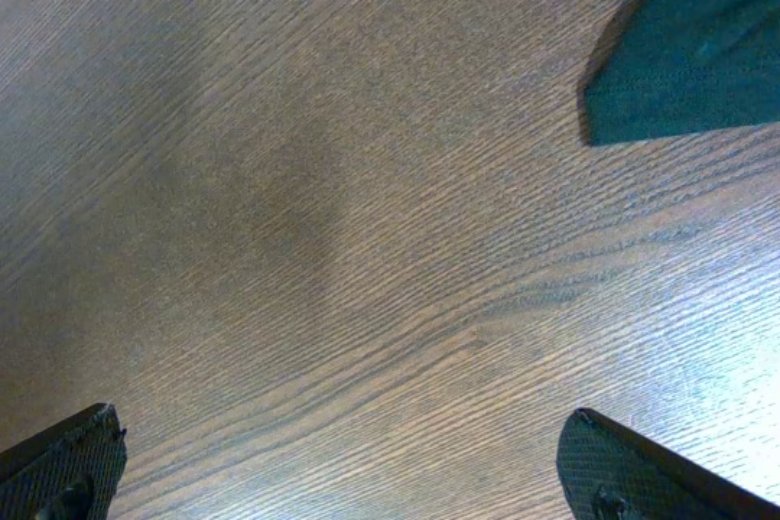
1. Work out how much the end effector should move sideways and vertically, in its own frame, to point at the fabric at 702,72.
right: 14.1 cm, up: 6.2 cm
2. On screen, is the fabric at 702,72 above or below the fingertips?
above
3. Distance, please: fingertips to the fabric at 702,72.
19.9 cm
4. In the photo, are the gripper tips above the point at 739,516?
yes
